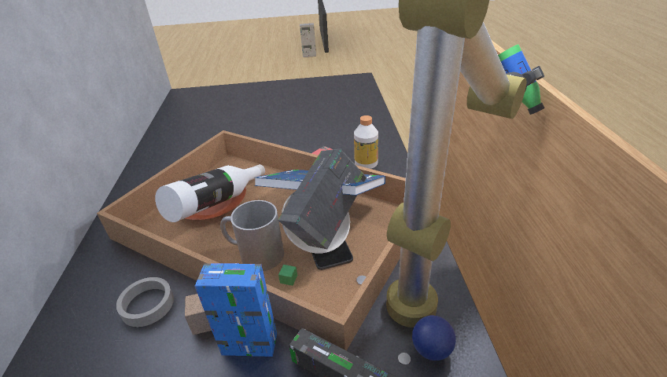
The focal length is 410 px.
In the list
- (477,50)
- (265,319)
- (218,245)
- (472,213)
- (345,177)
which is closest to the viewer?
(477,50)

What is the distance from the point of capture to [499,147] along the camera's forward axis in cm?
108.6

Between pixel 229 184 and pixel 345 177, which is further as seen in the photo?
pixel 229 184

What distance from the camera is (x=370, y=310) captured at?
727 mm

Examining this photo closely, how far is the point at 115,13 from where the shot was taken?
1.186m

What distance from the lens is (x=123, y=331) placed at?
0.717m

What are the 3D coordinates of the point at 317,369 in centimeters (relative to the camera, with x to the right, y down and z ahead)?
(-2.5, 27.7, 62.2)

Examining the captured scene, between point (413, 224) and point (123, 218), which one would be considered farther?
point (123, 218)

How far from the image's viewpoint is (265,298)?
2.029ft

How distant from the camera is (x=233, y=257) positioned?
2.775 ft

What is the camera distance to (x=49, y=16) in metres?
0.876

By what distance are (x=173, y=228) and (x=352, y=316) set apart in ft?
1.628

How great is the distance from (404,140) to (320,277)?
170.8 centimetres

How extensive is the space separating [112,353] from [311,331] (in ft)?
1.104

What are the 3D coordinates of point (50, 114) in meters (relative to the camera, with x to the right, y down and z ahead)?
(-0.588, -0.155, 0.848)

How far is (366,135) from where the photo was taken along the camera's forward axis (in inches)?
40.53

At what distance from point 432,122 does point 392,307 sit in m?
0.349
